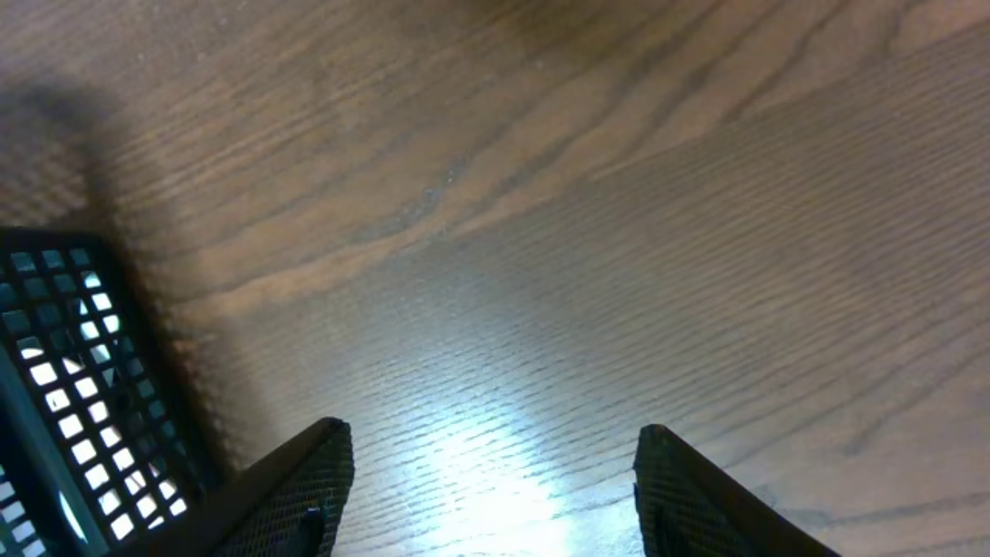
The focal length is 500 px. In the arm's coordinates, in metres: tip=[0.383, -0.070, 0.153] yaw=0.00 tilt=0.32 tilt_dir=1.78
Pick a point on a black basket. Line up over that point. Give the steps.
Black basket: pixel (101, 433)
Where the gripper would land: (514, 307)
Offset right in the picture ≈ -0.181 m
Offset up in the picture ≈ -0.051 m
Picture right, in the arm's axes = (cos(yaw), sin(yaw)) = (cos(0.00), sin(0.00)) = (1.000, 0.000)
Picture up, in the arm's axes = (-sin(yaw), cos(yaw)) = (0.000, 1.000)
Move = offset right * picture right + offset up * picture up = -0.181 * (1.000, 0.000) + (-0.051) * (0.000, 1.000) = (-0.181, -0.051) m
New position = tip + move = (0.383, -0.070) + (-0.181, -0.051) = (0.202, -0.121) m
Length of the move = sqrt((-0.181)^2 + (-0.051)^2) = 0.188 m
Lined up before the move (within 0.02 m)? 0.188 >= 0.02, so no
